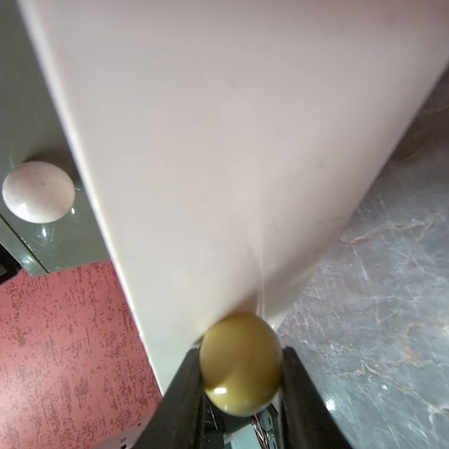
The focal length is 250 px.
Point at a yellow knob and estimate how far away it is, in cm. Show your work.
Pixel: (240, 351)
Endpoints: (200, 364), (281, 364)
Size in the image = 281 − 200 = 81 px
Real size ≈ 2.6 cm
Depth = focal length × real size ÷ size in the image = 250 × 2.6 ÷ 81 = 8.0 cm
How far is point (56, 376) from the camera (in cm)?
62.4
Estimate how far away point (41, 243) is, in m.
0.169
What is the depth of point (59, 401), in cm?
62.2
